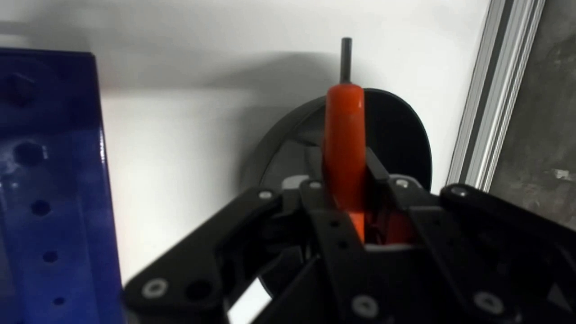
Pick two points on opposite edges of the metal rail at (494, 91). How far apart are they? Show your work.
Physical size ≈ 6.5 cm
Edge pixels: (470, 84), (516, 98)
Size in the image = √((516 - 470)² + (98 - 84)²) = 48 px
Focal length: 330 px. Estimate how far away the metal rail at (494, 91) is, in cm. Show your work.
Depth = focal length × physical size / size in the image = 330 × 6.5 / 48 = 44.7 cm
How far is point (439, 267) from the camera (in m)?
0.079
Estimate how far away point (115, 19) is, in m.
0.219
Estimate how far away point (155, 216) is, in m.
0.271
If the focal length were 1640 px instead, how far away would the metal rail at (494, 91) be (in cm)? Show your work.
Depth = focal length × physical size / size in the image = 1640 × 6.5 / 48 = 222.1 cm
